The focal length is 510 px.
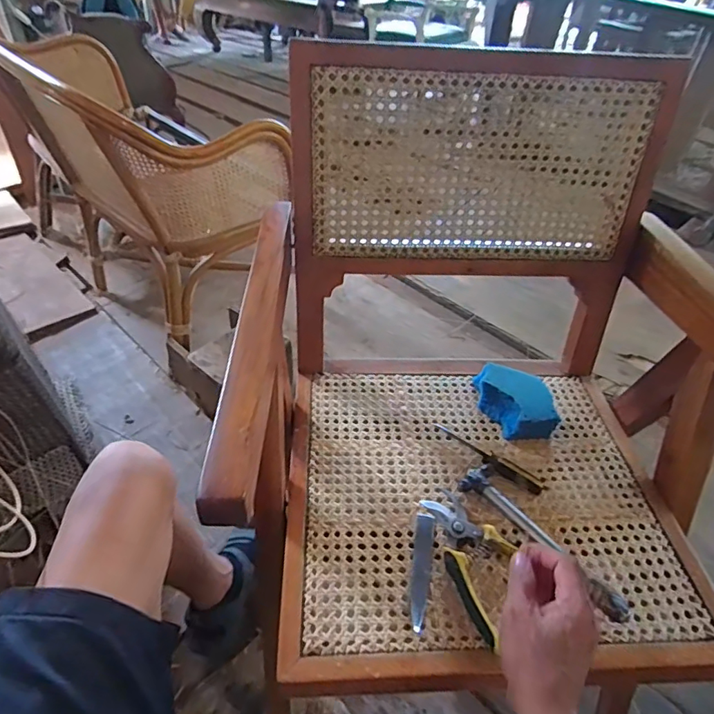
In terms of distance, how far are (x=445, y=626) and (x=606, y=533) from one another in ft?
0.807

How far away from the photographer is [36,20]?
1.825 metres

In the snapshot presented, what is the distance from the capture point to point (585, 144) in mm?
670

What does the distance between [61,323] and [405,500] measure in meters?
1.375

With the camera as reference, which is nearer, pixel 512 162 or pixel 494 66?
pixel 494 66

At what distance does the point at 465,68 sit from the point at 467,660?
0.675 meters

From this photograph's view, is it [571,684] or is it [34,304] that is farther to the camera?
[34,304]

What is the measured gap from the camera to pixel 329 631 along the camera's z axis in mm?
549

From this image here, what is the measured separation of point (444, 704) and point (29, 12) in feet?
8.144

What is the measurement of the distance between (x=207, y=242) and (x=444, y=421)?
83.3 cm

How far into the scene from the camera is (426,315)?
5.449ft

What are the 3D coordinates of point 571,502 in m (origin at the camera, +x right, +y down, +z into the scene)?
(0.285, 0.193, 0.674)

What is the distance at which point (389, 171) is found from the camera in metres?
0.679

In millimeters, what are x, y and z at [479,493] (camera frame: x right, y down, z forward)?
(163, 182, 676)

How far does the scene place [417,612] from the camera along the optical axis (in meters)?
0.560

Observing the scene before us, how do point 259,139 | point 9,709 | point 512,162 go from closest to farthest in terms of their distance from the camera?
point 9,709 → point 512,162 → point 259,139

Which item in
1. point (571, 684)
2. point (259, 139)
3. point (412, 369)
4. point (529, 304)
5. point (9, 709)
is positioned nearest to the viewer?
point (571, 684)

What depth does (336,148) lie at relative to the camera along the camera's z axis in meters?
0.658

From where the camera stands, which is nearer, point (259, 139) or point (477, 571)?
point (477, 571)

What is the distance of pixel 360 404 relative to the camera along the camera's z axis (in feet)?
2.614

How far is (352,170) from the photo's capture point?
0.675 m

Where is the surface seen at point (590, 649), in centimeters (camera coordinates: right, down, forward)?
(18.3, 22.9, 40.0)

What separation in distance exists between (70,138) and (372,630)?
1501mm
